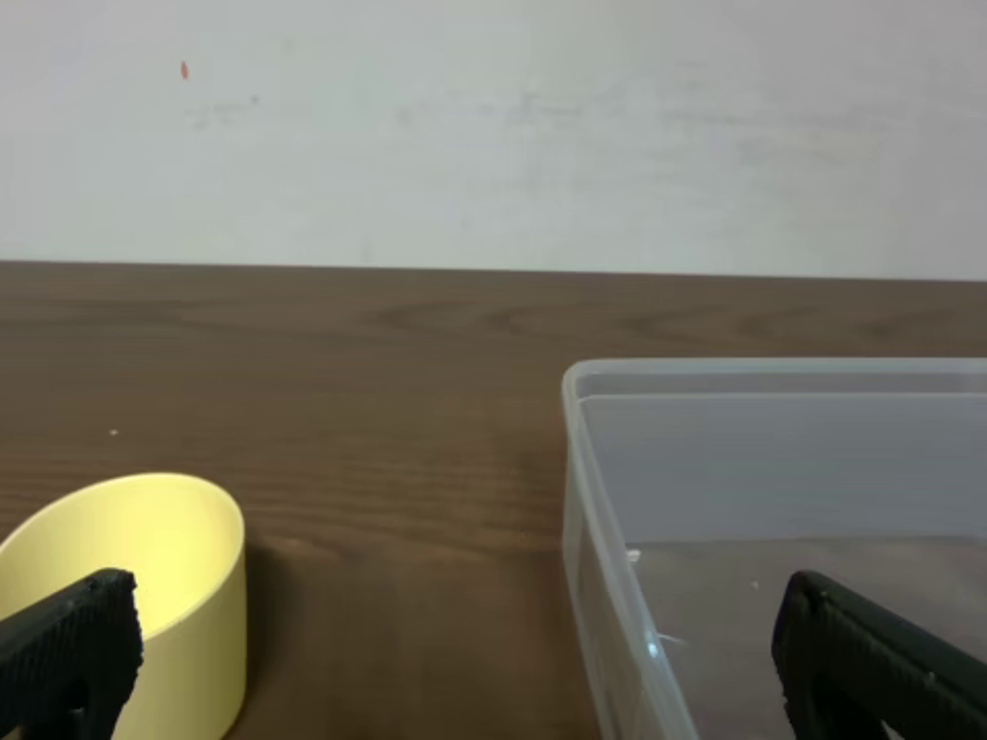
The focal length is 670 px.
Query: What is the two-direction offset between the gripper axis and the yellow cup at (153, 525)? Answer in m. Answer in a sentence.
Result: The sideways and vertical offset from the gripper's axis to the yellow cup at (153, 525) is 0.108 m left and 0.085 m down.
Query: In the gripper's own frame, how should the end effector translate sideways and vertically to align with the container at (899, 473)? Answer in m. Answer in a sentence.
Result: The in-plane displacement from the gripper axis to the container at (899, 473) amounts to 0.214 m right and 0.110 m down.
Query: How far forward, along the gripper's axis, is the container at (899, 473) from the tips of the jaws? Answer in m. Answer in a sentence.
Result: Moving straight along its axis, the tool tip reaches the level of the container at (899, 473) after 0.191 m.
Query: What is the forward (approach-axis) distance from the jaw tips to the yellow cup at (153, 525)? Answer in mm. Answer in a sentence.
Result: Ignoring sideways offset, the yellow cup at (153, 525) is ahead of the fingertips along the approach axis by 122 mm.
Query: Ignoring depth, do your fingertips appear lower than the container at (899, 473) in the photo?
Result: Yes.
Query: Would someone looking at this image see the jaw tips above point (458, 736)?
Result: Yes.
